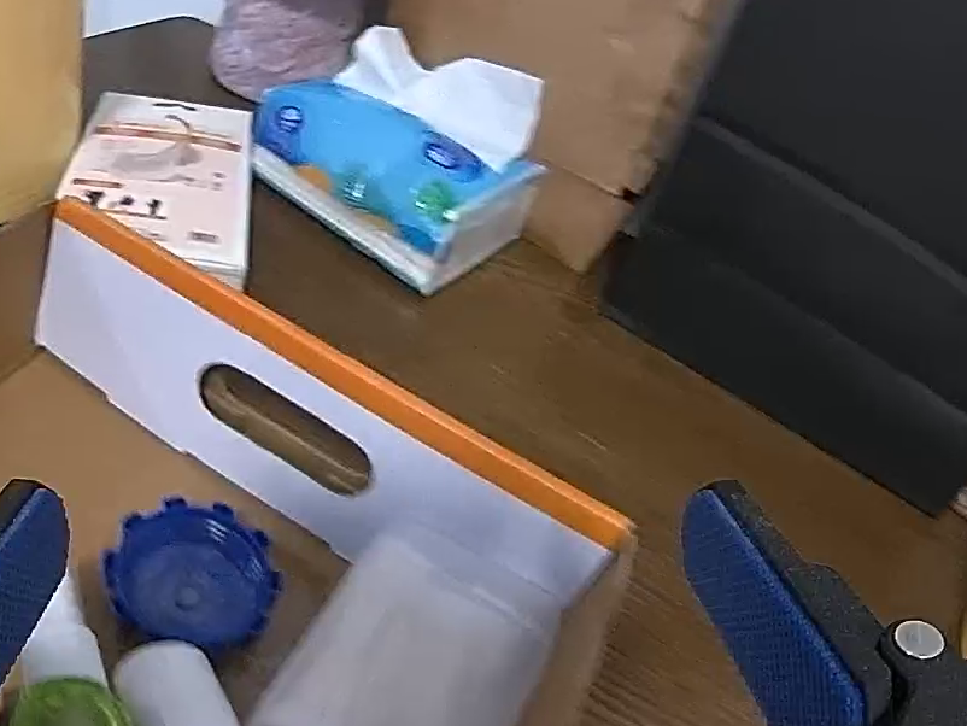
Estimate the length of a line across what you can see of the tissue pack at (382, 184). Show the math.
True size ≈ 7.4 cm
Opposite edges: (357, 246), (411, 115)
Size in the image = √((411 − 357)² + (246 − 115)²) = 142 px
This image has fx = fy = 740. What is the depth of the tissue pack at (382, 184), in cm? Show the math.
Distance from the camera = focal length × true size ÷ size in the image = 740 × 7.4 ÷ 142 = 38.6 cm
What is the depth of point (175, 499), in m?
0.221
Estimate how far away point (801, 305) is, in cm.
34.0
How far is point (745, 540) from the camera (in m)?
0.086
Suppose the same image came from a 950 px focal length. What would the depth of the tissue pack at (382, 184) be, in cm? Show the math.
Distance from the camera = focal length × true size ÷ size in the image = 950 × 7.4 ÷ 142 = 49.5 cm
